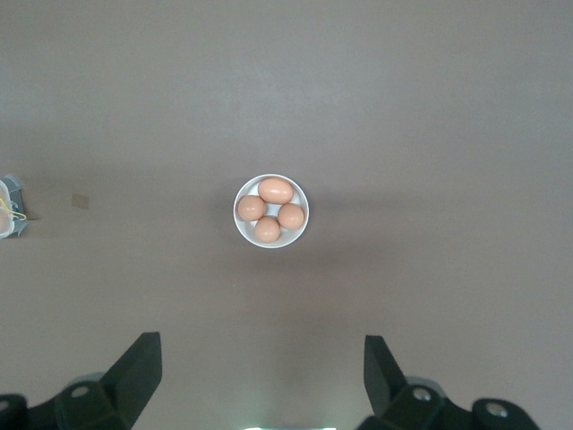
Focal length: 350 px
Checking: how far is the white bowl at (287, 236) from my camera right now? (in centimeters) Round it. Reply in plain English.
In camera coordinates, the white bowl at (287, 236) has a depth of 56cm.
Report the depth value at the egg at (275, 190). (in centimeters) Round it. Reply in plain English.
Seen from the camera, the egg at (275, 190) lies at a depth of 54cm.
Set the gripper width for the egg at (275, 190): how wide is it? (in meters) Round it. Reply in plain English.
The real-world width of the egg at (275, 190) is close to 0.06m.
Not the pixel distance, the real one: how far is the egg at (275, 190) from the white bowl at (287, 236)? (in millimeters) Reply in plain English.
In the real scene, the egg at (275, 190) and the white bowl at (287, 236) are separated by 79mm, point to point.
